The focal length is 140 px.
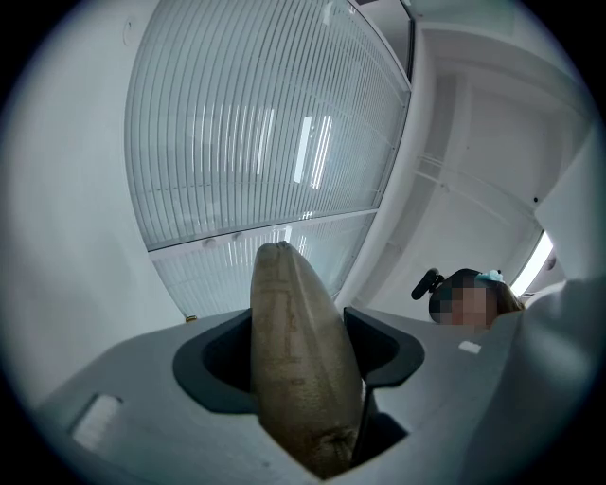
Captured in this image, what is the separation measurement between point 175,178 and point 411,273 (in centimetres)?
255.0

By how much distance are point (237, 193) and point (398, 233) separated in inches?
86.21

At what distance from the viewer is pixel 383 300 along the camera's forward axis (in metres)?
2.255

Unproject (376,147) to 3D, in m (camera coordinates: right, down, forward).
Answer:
(0.456, -0.579, 0.747)

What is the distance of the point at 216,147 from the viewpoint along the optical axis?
11.58 inches

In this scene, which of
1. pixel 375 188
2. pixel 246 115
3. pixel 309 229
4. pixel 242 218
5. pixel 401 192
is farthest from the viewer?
pixel 401 192

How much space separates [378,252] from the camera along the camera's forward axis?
2.011 metres

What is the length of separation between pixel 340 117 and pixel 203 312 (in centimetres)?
100.9

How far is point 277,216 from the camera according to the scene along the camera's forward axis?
550 millimetres

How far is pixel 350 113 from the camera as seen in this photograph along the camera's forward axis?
48.9 cm

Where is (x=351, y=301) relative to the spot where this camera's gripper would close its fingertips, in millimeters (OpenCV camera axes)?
(1024, 1282, 2716)

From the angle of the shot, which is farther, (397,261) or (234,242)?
(397,261)

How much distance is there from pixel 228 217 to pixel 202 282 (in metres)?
0.267

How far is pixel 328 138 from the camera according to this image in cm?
50.4

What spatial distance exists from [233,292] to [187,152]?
0.546 meters

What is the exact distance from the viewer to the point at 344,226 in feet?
3.119

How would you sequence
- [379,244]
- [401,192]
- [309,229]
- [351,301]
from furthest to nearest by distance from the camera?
[351,301] > [379,244] > [401,192] > [309,229]

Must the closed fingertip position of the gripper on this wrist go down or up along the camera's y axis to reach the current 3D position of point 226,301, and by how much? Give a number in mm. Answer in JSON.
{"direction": "down", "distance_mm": 229}

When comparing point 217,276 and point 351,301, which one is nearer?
point 217,276

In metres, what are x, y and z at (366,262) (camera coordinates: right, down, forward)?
(0.842, 0.312, 1.791)

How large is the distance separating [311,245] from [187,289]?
0.612 meters

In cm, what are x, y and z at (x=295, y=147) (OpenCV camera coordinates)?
(-2.6, -31.9, 44.3)

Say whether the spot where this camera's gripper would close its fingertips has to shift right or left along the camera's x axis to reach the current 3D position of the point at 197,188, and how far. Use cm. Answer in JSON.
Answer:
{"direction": "left", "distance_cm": 28.9}

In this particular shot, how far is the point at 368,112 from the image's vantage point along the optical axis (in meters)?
0.547

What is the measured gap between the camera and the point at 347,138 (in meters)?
0.569

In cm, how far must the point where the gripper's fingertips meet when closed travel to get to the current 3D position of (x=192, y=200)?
40.4

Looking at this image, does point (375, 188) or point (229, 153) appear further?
point (375, 188)
